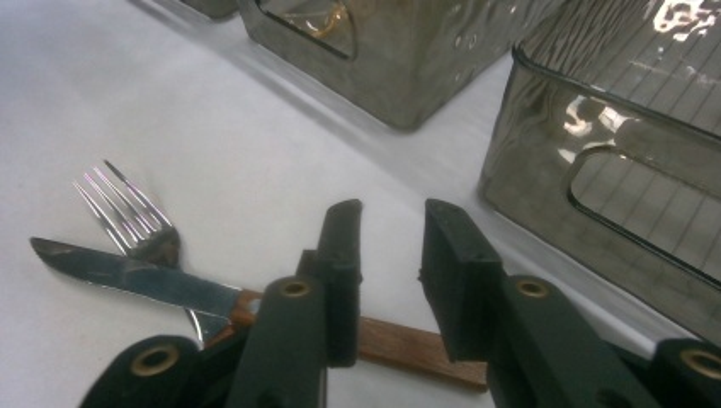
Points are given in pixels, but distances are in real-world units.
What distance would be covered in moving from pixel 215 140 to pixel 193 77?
6.3 centimetres

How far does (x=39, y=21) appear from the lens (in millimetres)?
288

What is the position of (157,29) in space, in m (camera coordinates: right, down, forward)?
(-0.151, -0.130, 0.274)

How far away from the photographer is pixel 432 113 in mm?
202

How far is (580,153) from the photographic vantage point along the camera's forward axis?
0.386 feet

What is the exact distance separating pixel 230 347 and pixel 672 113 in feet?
0.795

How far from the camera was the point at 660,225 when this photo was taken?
0.523 feet

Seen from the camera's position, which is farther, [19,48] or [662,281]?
[19,48]

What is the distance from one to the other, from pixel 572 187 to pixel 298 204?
0.382 ft

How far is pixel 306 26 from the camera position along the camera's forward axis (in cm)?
24.8

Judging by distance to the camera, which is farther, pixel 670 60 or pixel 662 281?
pixel 670 60

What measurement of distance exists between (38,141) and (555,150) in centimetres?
27.2

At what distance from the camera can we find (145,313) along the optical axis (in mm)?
155

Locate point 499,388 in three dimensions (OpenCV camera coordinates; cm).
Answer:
(2.6, 3.5, 7.0)

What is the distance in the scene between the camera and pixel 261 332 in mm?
57

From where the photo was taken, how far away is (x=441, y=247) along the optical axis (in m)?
0.086

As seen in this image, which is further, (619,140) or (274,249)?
(274,249)

